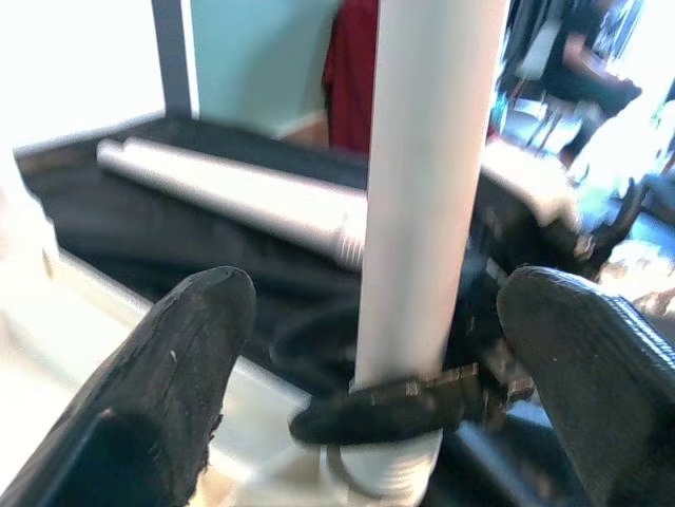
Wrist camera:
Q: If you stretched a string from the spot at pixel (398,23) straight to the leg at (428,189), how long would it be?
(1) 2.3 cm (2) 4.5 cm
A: 2
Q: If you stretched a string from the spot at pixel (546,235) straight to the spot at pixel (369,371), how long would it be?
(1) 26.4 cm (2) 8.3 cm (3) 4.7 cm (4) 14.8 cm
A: 2
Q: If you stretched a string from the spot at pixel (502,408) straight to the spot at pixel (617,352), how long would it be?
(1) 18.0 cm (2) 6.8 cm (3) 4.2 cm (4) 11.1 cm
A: 4
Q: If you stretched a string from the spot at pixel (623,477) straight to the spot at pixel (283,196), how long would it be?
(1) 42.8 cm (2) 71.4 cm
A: 1
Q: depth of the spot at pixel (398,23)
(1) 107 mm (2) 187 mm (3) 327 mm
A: 1
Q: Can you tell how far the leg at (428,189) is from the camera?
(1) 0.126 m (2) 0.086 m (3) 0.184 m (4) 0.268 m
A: 1
